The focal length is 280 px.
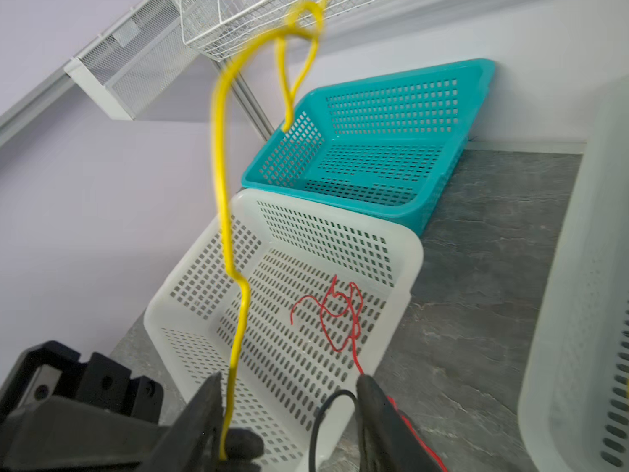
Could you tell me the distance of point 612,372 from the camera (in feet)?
0.836

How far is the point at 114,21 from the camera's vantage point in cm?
51.0

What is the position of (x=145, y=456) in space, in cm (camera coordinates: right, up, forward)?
(-5.4, -6.6, 8.7)

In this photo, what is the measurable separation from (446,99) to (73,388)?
1.707ft

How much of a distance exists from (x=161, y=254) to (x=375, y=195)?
1.729ft

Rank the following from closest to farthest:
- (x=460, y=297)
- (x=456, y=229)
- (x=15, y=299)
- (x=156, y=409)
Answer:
(x=156, y=409) < (x=460, y=297) < (x=456, y=229) < (x=15, y=299)

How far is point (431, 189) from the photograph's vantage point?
31.3cm

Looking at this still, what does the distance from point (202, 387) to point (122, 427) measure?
0.136 feet

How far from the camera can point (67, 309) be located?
55.3 cm

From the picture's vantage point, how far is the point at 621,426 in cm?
23.7

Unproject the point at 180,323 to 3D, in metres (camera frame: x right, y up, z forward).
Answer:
(-0.218, -0.132, 0.442)

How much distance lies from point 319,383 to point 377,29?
0.482m

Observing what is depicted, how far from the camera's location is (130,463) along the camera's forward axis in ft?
0.286

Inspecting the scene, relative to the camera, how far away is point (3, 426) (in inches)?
3.73

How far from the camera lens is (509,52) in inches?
14.79

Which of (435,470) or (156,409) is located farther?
(156,409)
